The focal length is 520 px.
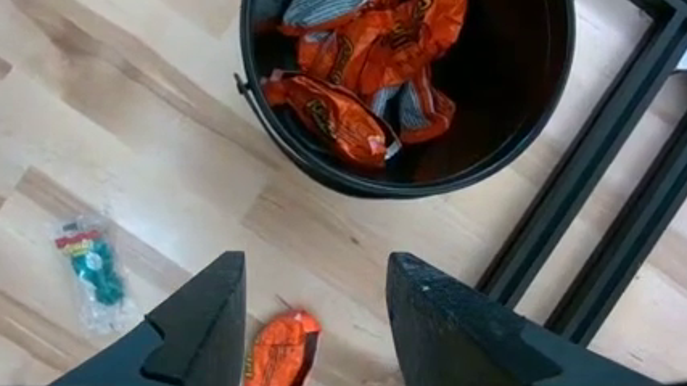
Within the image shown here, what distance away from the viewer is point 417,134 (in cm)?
32.5

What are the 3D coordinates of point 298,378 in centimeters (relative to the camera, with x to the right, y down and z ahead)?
(-2.9, 11.6, 32.4)

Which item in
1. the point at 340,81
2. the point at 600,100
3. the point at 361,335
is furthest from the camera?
the point at 600,100

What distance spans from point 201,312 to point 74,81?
0.949 ft

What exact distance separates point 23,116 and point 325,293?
22.1 centimetres

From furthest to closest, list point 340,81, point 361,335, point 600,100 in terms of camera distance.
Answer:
1. point 600,100
2. point 361,335
3. point 340,81

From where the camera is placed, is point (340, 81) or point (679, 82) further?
point (679, 82)

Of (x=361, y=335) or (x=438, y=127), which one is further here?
(x=361, y=335)

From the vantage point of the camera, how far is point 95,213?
0.312 m

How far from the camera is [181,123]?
0.321 meters

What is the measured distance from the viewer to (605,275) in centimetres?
35.5

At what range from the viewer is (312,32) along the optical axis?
0.301 m

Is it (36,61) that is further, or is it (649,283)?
(649,283)

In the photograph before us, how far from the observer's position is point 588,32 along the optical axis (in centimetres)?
36.8

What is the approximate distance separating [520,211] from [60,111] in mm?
303

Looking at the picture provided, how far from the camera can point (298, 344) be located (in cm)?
32.2

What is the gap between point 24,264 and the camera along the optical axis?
304 millimetres

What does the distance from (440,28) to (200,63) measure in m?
0.145

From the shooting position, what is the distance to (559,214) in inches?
13.75

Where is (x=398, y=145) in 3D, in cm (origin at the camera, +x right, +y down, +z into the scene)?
(2.9, -2.6, 29.6)

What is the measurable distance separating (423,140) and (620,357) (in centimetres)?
20.4

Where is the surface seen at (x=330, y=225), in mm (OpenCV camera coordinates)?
(-9, 21, 339)

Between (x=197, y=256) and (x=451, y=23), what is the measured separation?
203 mm
